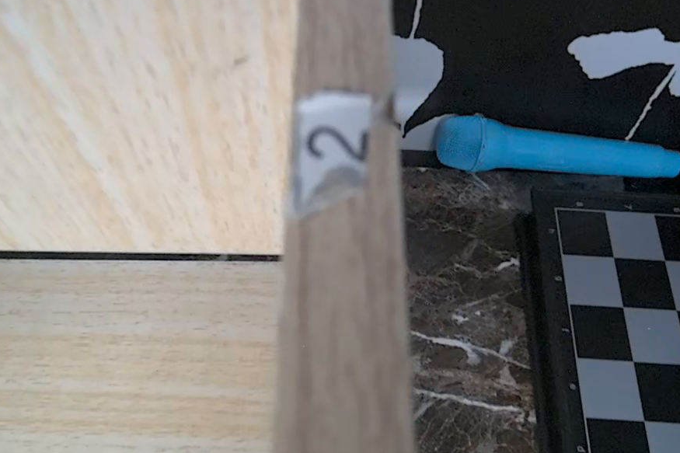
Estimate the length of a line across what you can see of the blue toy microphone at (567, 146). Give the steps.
True span: about 22.4 cm
Edges: (436, 142), (671, 150)
Apparent span = sqrt((671 - 436)^2 + (150 - 142)^2) = 235 px
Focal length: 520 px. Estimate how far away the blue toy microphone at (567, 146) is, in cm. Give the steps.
Distance = focal length * true span / apparent span = 520 * 22.4 / 235 = 49.6 cm
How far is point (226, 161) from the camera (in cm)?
11.4
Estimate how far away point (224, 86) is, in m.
0.096
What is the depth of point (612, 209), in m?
0.427
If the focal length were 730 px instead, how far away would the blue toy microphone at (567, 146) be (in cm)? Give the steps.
Distance = focal length * true span / apparent span = 730 * 22.4 / 235 = 69.6 cm
